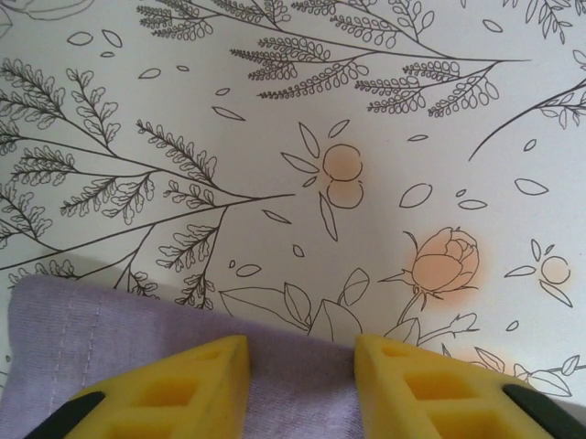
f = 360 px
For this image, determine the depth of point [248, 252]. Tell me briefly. The distance between the lens and point [248, 252] is 95 mm.
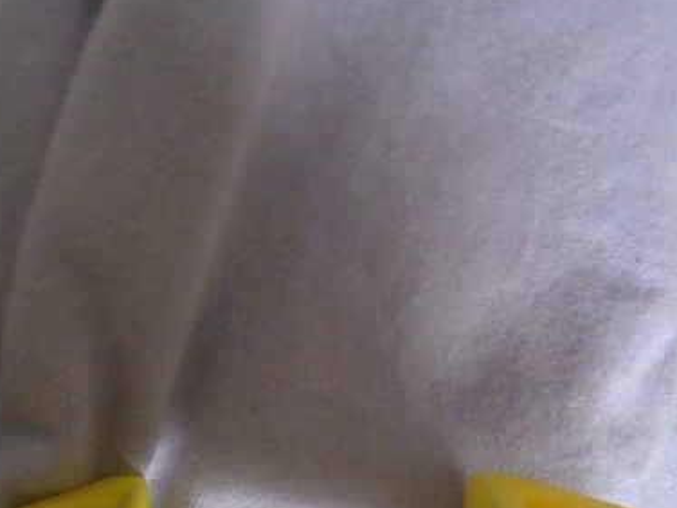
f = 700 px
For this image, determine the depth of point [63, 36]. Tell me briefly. The distance between the lens and point [63, 36] is 86 mm.
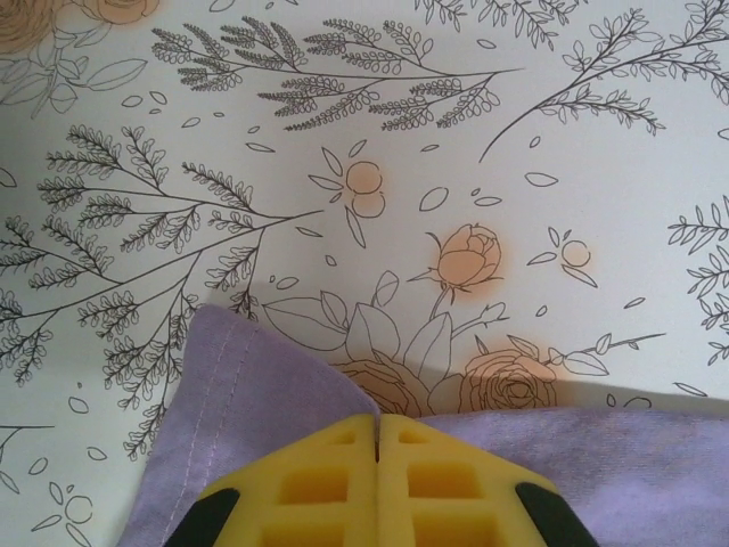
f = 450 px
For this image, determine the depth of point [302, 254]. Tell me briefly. The distance between the lens and point [302, 254] is 130 mm.
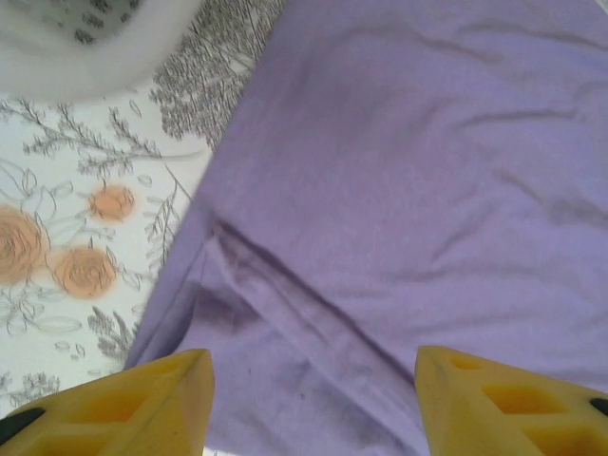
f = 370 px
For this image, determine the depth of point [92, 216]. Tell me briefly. The distance between the lens and point [92, 216] is 195 mm.
